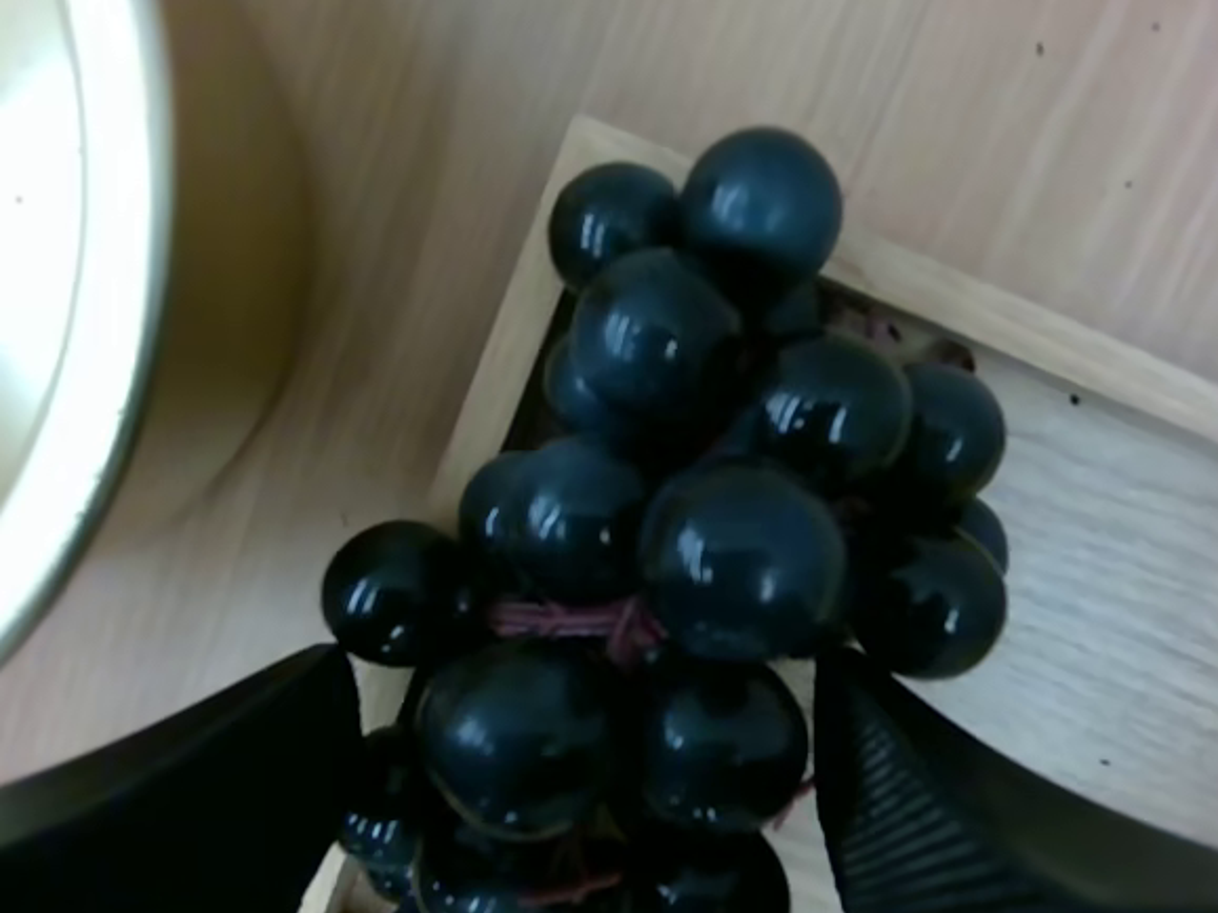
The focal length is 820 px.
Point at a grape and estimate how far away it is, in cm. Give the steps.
Pixel: (619, 209)
Edges: (550, 246), (672, 185)
Size in the image = √((672 - 550)² + (246 - 185)²) = 136 px
Actual size ≈ 1.9 cm
Distance from the camera = focal length · actual size / size in the image = 820 · 1.9 / 136 = 11.5 cm
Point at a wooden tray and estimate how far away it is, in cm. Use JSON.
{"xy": [1162, 676], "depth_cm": 14.4}
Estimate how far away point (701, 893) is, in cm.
9.6
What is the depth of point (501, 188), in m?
0.15
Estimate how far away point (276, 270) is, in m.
0.14
